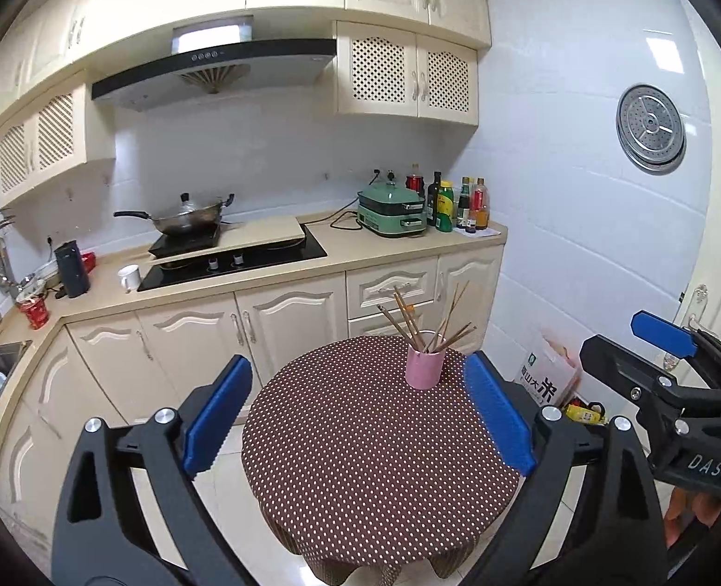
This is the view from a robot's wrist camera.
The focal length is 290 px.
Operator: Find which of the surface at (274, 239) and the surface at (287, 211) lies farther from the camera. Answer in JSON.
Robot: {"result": "surface at (287, 211)"}
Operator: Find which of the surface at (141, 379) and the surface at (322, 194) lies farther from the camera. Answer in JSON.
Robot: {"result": "surface at (322, 194)"}
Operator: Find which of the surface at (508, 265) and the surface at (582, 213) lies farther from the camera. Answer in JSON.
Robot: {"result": "surface at (508, 265)"}
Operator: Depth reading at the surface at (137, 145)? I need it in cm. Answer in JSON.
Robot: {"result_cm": 94.0}
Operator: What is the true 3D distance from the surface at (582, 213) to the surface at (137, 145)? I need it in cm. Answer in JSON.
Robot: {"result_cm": 198.7}
